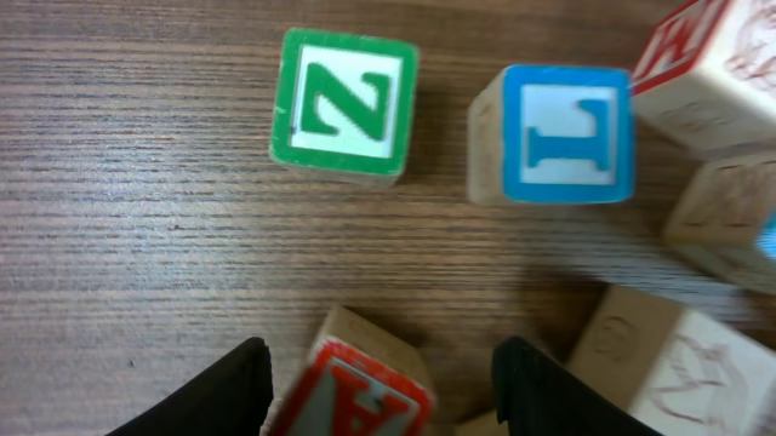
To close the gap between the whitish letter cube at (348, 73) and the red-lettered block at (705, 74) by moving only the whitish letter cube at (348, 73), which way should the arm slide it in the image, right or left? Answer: right
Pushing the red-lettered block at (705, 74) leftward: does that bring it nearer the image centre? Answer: yes
